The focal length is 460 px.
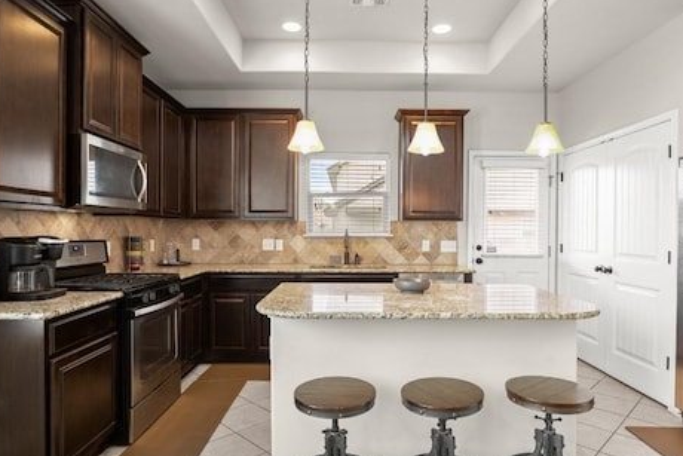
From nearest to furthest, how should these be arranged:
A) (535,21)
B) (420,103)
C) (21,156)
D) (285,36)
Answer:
(21,156) < (535,21) < (285,36) < (420,103)

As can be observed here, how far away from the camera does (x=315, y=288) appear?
2.87 m

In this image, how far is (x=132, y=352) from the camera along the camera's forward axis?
2740mm

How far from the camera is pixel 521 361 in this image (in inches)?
93.3

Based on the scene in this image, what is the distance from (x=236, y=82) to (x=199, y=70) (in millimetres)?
436

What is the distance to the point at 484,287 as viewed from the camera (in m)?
2.93

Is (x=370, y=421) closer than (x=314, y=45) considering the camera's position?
Yes

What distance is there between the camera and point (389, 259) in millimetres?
4866

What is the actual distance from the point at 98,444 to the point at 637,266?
3834mm

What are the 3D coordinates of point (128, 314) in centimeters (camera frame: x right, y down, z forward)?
(-126, 50, 273)

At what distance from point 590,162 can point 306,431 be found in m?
3.49

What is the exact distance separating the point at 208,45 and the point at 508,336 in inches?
118

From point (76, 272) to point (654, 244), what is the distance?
416 cm

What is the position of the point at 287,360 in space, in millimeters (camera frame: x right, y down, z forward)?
(-278, 671, 2376)

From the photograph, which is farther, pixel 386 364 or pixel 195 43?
pixel 195 43

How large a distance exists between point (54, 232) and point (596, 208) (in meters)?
4.31

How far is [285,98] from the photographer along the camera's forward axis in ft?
15.7

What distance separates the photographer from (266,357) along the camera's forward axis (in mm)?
4269

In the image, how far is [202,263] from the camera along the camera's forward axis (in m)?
4.79

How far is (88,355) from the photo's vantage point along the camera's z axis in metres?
2.39

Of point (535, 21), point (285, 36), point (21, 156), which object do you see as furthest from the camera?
point (285, 36)

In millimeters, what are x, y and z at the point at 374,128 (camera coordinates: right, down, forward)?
(350, -1054, 4842)

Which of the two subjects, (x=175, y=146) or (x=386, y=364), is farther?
(x=175, y=146)
